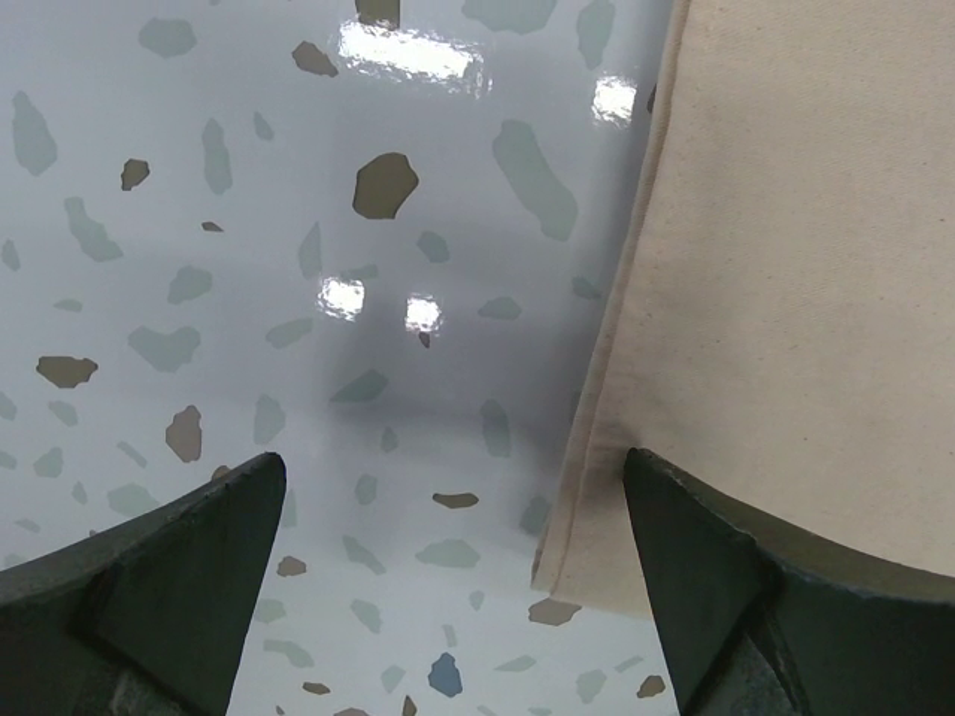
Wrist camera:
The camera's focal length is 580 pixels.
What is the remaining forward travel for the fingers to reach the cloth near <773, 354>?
23 millimetres
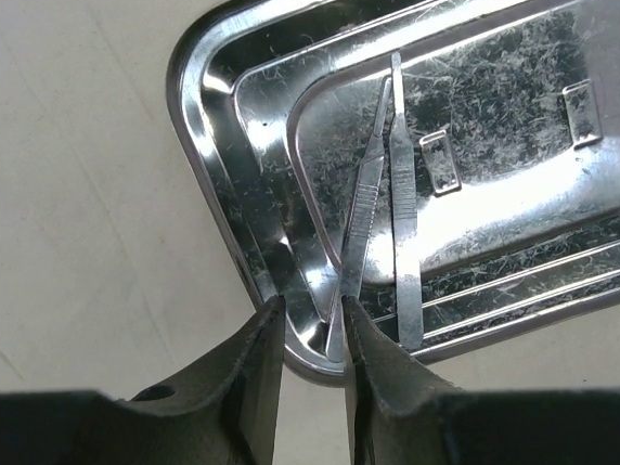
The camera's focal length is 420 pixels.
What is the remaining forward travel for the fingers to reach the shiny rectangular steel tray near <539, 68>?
72 millimetres
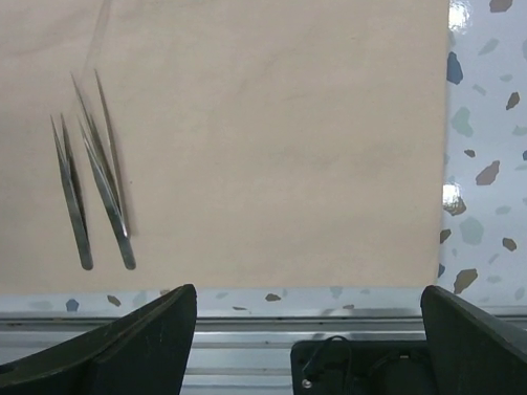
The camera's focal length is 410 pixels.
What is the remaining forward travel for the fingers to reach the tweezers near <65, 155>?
183 millimetres
